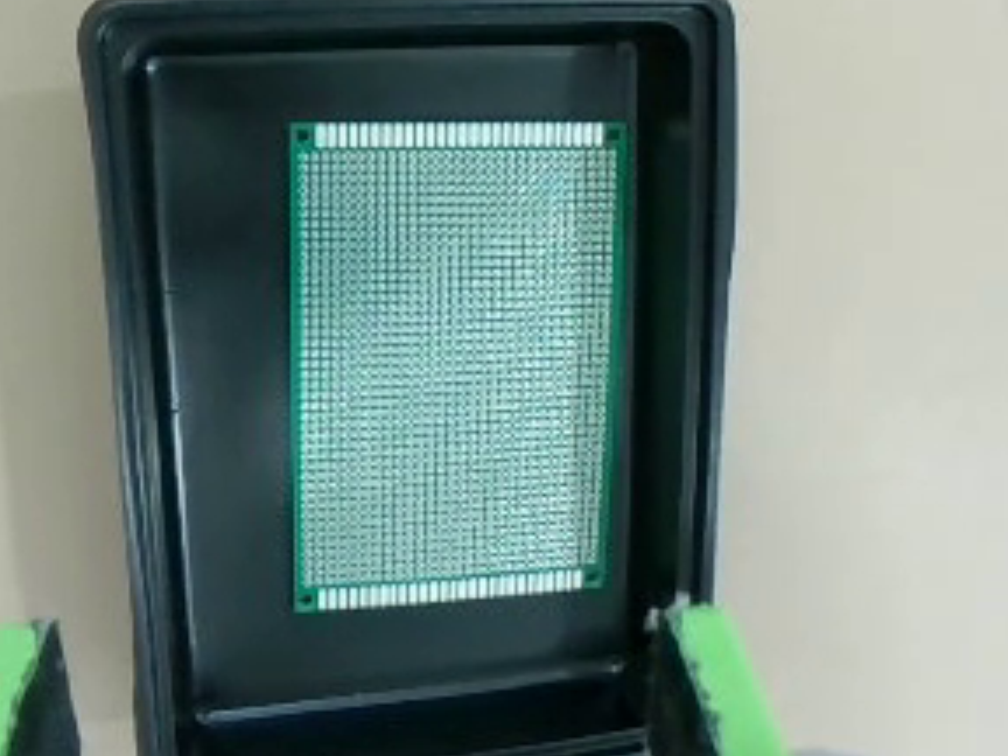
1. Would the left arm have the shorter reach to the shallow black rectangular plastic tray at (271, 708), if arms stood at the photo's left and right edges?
yes
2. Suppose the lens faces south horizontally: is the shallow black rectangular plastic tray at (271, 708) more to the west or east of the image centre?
east
